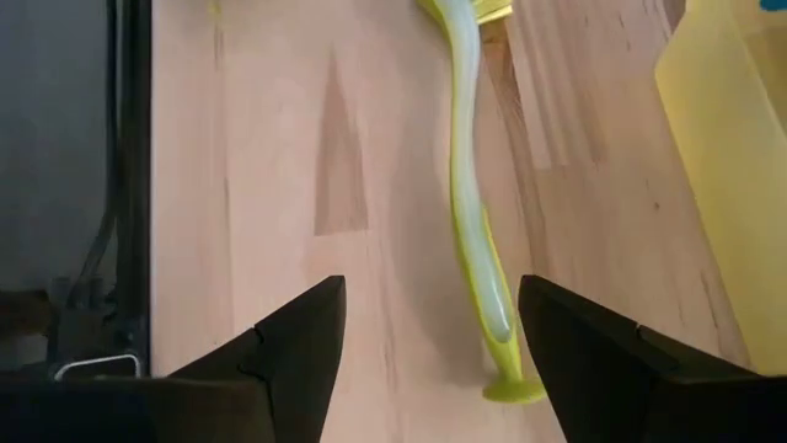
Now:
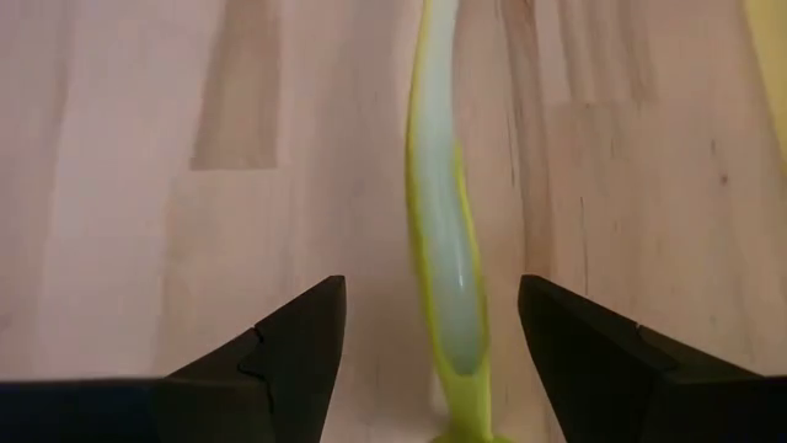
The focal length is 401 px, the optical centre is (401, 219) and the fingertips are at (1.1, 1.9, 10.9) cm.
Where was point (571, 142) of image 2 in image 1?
[555, 193]
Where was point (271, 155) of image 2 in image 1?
[364, 221]
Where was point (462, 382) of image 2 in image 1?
[502, 346]
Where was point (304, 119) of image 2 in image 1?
[382, 196]
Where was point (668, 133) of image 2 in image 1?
[617, 180]
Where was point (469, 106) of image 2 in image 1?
[487, 178]
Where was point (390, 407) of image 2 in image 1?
[459, 369]
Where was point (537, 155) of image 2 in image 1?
[534, 205]
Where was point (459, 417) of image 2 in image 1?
[502, 368]
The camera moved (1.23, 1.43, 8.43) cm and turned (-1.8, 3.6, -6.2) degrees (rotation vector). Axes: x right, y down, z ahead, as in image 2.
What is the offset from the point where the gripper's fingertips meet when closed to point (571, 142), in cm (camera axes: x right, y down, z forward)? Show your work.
Match in image 1: (555, 193)
Lens distortion: small
With the camera's turn undone = (555, 193) rotated by (1.8, -3.6, 6.2) degrees = (530, 196)
Parallax in y = 196 - 142 = 54 px
Pixels from centre = 196 - 219 = -23 px
Depth = (focal length · move down - pixels from centre · move ahead) / parallax = (401 · 1.43 - (-23) · 8.43) / 54 = (573.43 - (-193.89)) / 54 = 767.32 / 54 = 14.2 cm
Right of the camera = (x - centre x) · depth / focal length = (571 - 401) · 14.2 / 401 = 6.0 cm
Down from the camera = (y - centre y) · depth / focal length = (142 - 219) · 14.2 / 401 = -2.7 cm
Offset = (right, down, depth) - fingertips = (6.0, -2.7, 14.2) - (1.1, 1.9, 10.9) = (4.9, -4.6, 3.3) cm
Between the fingers? no
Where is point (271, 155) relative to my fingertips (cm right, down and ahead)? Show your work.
Match in image 1: (364, 221)
Lens distortion: small
With the camera's turn undone = (364, 221) rotated by (1.8, -3.6, 6.2) degrees = (339, 203)
Parallax in x = 339 - 271 = 68 px
Pixels from centre = 339 - 401 = -62 px
Depth = (focal length · move right - pixels from centre · move ahead) / parallax = (401 · 1.23 - (-62) · 8.43) / 68 = (493.23 - (-522.66)) / 68 = 1015.89 / 68 = 14.9 cm
Right of the camera = (x - centre x) · depth / focal length = (271 - 401) · 14.9 / 401 = -4.8 cm
Down from the camera = (y - centre y) · depth / focal length = (155 - 219) · 14.9 / 401 = -2.4 cm
Offset = (right, down, depth) - fingertips = (-4.8, -2.4, 14.9) - (1.1, 1.9, 10.9) = (-5.9, -4.3, 4.0) cm
Between the fingers? no
